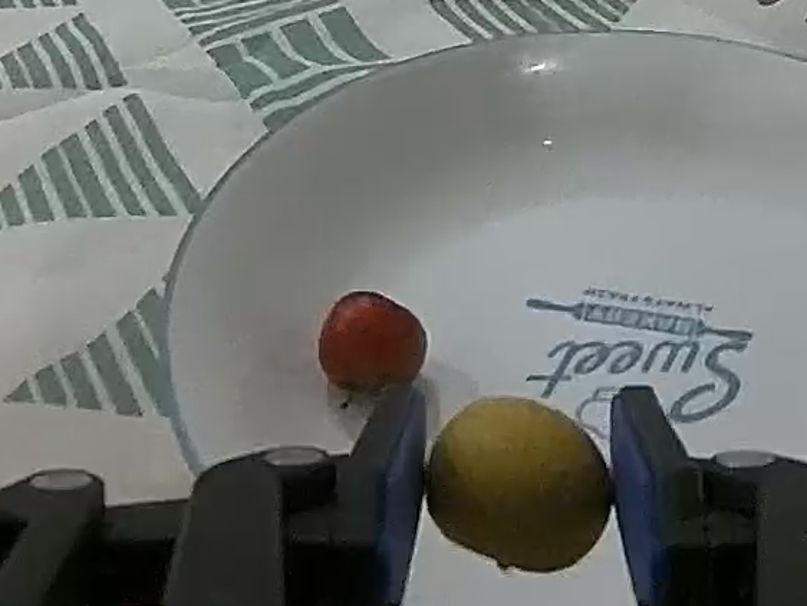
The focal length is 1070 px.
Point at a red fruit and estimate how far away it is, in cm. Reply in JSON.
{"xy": [369, 342], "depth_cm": 22.6}
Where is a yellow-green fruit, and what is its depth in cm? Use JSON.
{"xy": [520, 491], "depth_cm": 12.5}
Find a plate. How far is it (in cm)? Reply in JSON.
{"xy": [744, 231], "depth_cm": 28.2}
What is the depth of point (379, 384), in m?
0.229
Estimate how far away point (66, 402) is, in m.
0.232
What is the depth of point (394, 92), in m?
0.285
